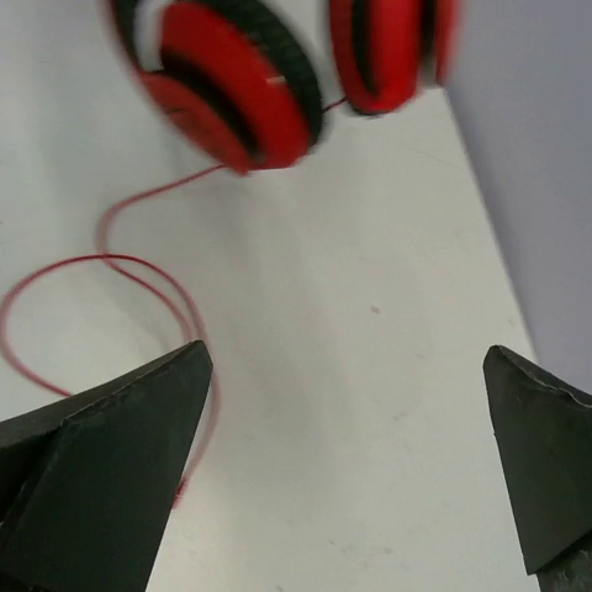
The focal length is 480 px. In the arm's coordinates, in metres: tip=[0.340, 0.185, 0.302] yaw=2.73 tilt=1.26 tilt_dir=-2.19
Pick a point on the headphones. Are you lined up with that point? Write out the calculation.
Headphones: at (220, 86)
Where the gripper would land if it went straight down: (161, 413)
Gap right in the picture ≈ -0.037 m (as if seen from straight overhead; perspective puts the point's pixel right of the landing spot)
Gap up in the picture ≈ 0.120 m
Picture right, in the arm's axes = (cos(yaw), sin(yaw)) = (cos(2.73), sin(2.73)) = (-0.916, 0.400)
Picture up, in the arm's axes = (-sin(yaw), cos(yaw)) = (-0.400, -0.916)
Move = gap right × picture right + gap up × picture up = -0.037 × (-0.916, 0.400) + 0.120 × (-0.400, -0.916) = (-0.014, -0.125) m
Goal = tip + move = (0.340, 0.185) + (-0.014, -0.125) = (0.326, 0.060) m
Length of the move = √((-0.014)² + (-0.125)²) = 0.126 m
Lined up (within 0.02 m)? 0.126 ≥ 0.02, so no
